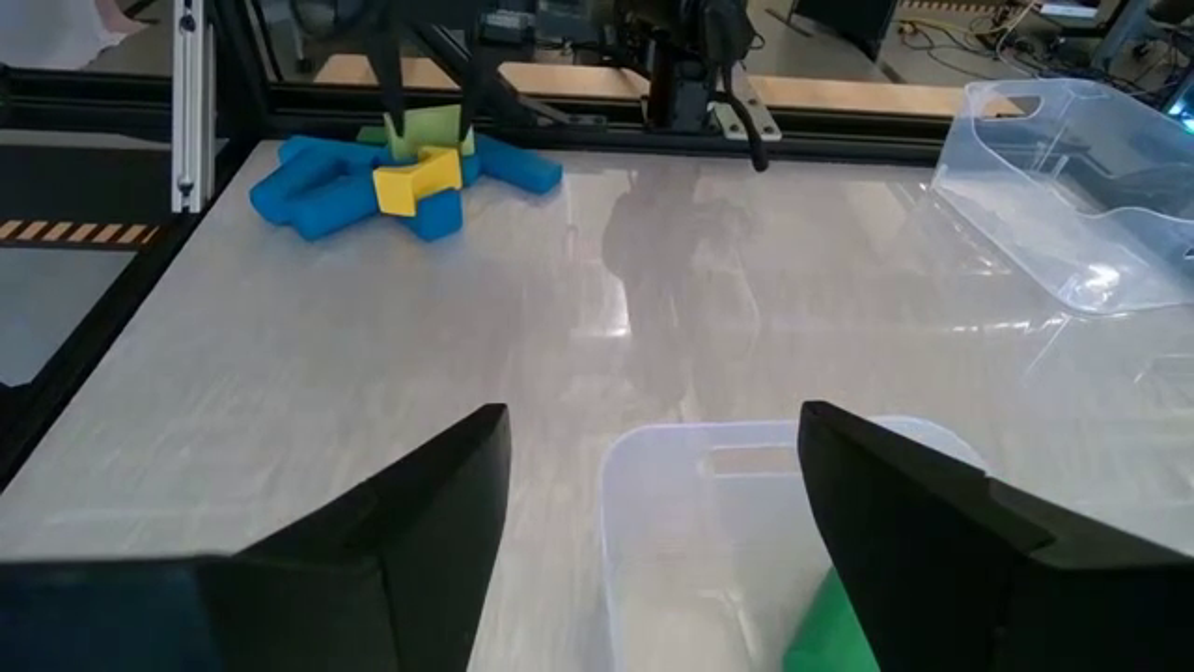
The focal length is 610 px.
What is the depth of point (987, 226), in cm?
46.3
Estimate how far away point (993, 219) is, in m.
0.456
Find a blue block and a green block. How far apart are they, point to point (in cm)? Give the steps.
Blue block: pixel (512, 165), depth ≈ 46.4 cm
Green block: pixel (433, 122), depth ≈ 45.0 cm
Offset in the image plane ≈ 6.3 cm
Depth offset = 46.4 - 45.0 = 1.4 cm
Distance = sqrt(offset in the image plane^2 + depth offset^2) = sqrt(6.3^2 + 1.4^2) = 6.5 cm
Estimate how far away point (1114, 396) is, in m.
0.354
